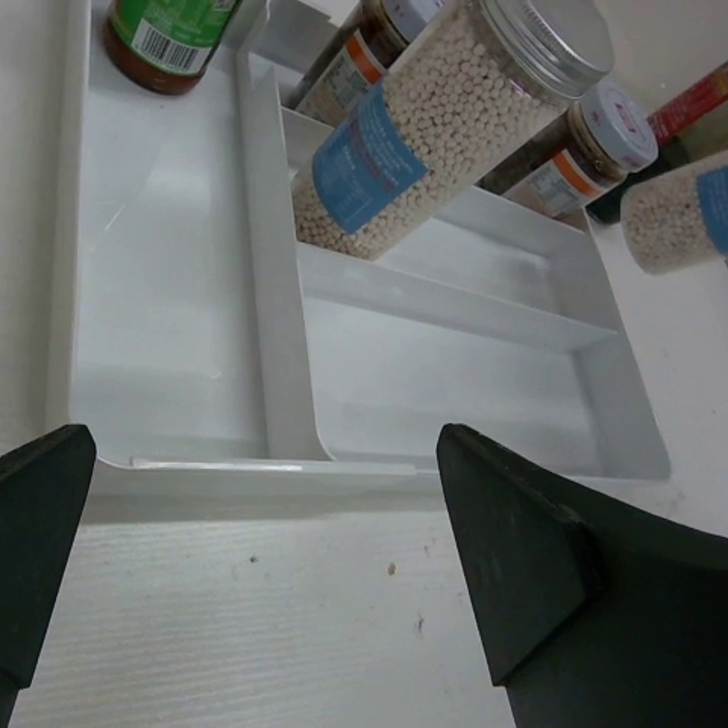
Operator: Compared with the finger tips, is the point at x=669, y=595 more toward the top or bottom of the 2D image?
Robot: The point at x=669, y=595 is closer to the bottom edge than the finger tips.
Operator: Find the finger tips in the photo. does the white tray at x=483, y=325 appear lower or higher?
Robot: The white tray at x=483, y=325 is higher in the photo.
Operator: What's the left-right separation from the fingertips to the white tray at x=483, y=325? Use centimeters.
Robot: It comes to 12.6cm to the right.
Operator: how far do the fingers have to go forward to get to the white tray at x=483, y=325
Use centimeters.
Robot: Still 16.5cm.
